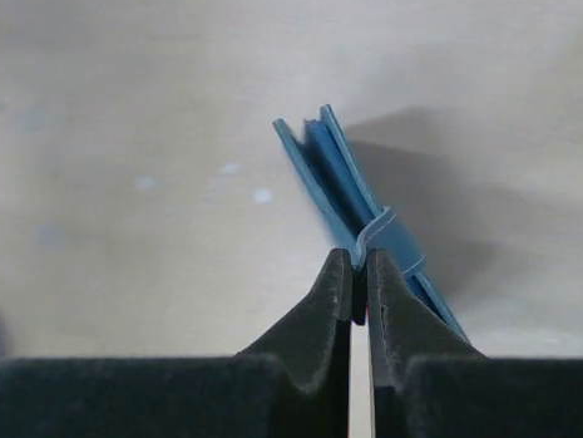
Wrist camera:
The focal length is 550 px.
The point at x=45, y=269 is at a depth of 35.2 cm.
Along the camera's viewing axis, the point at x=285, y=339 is 8.6 cm out.
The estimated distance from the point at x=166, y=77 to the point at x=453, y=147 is 15.0 cm.
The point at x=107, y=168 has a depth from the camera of 31.4 cm.
